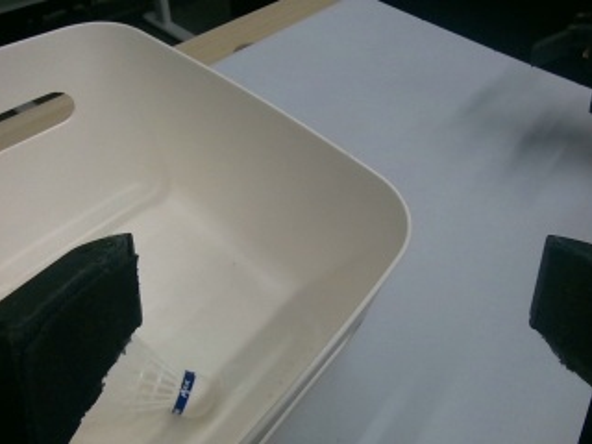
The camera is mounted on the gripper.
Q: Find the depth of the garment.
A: Garment not visible.
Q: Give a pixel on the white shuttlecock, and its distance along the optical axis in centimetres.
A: (167, 389), 26.5 centimeters
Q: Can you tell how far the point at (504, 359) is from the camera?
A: 30.4 centimeters.
